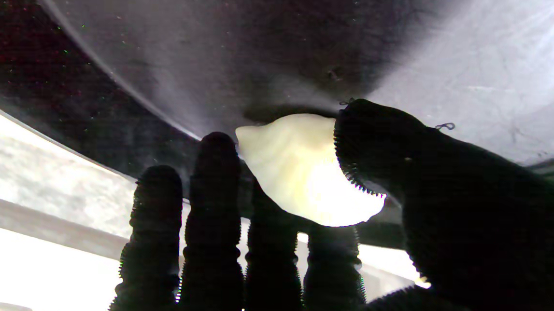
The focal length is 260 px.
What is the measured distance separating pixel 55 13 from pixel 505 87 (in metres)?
0.139

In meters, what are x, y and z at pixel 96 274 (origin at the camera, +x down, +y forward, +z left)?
(0.121, 0.263, 0.183)

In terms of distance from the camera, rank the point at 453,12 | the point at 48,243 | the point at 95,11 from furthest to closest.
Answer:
1. the point at 48,243
2. the point at 95,11
3. the point at 453,12

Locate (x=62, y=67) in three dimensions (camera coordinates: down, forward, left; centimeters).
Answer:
(-3.4, 9.8, 8.2)

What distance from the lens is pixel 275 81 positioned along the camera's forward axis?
0.093 m

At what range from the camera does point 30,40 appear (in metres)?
0.086

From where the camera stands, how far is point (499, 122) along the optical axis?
0.086 m

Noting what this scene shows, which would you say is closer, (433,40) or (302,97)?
(433,40)

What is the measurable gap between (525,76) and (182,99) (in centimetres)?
11.7

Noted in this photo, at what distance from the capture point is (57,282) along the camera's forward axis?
0.792 ft

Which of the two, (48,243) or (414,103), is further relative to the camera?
(48,243)

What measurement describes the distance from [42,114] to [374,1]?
124 millimetres

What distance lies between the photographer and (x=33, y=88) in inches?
3.77

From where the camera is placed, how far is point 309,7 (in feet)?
0.216

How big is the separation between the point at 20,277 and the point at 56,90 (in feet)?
0.756

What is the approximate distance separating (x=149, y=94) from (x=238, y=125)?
44mm

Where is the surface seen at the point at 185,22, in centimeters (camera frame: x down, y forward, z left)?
(-4.0, 7.8, 2.7)

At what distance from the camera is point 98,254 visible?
0.269 metres

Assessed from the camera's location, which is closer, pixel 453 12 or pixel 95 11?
pixel 453 12

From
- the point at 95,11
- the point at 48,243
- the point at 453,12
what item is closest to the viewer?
the point at 453,12

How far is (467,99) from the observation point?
8.1 cm

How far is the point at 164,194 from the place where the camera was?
10.3 centimetres

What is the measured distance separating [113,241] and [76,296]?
57 millimetres
